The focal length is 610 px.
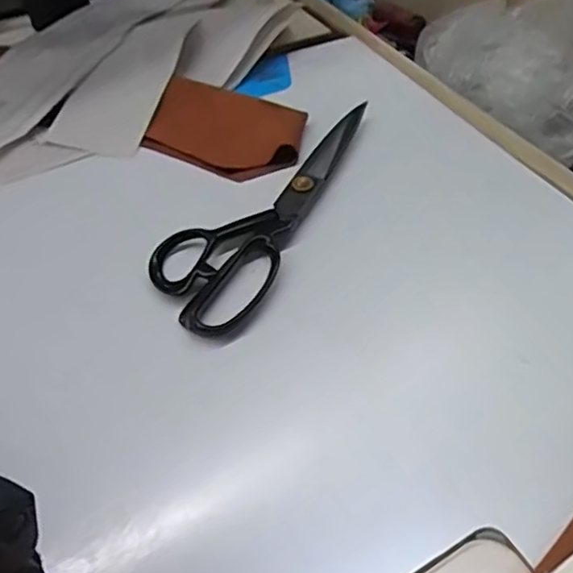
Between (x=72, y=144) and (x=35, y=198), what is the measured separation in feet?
0.192

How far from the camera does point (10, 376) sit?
0.521 metres

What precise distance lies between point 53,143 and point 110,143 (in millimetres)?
46

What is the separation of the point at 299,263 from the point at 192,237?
0.122 meters

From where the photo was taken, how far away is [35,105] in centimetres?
52.7

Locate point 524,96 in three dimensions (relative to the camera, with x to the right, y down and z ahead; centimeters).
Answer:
(23.7, -18.9, 60.6)

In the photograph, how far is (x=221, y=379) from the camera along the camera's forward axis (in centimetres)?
57.6

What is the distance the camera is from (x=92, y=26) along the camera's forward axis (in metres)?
0.569

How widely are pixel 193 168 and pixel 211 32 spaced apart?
186mm

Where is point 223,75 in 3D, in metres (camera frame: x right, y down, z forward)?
(-0.058, -0.194, 0.566)

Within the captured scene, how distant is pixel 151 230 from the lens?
1.685 feet

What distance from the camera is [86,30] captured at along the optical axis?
0.571 meters

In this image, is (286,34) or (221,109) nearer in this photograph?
(221,109)

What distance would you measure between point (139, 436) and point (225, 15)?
430mm

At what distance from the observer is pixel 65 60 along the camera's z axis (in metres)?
0.547

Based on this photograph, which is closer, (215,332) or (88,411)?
(215,332)

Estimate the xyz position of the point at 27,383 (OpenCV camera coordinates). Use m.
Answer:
(-0.222, 0.083, 0.528)

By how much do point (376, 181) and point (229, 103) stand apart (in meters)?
0.144

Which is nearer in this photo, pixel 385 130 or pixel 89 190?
pixel 89 190

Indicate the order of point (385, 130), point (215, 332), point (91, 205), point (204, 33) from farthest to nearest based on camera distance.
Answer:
point (204, 33) → point (385, 130) → point (91, 205) → point (215, 332)

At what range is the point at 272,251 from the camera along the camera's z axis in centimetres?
42.5

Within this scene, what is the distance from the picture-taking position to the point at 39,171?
492 mm

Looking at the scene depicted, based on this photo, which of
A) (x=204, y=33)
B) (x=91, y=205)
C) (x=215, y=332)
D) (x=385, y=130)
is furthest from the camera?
(x=204, y=33)
